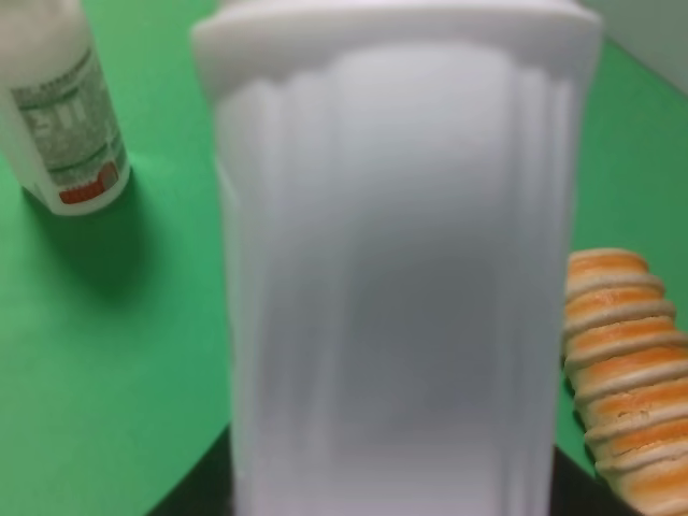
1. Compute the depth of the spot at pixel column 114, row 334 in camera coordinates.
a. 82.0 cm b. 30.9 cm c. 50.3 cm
b
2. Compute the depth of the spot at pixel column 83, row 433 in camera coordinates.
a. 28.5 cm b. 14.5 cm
a
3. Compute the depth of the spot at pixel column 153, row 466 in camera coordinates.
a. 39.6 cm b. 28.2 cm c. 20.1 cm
b
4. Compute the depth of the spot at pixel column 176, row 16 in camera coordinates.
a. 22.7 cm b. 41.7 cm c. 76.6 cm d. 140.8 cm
b
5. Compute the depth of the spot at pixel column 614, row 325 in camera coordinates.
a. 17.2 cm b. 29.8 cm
b
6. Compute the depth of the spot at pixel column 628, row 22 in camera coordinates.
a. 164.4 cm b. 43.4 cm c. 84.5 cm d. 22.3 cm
b
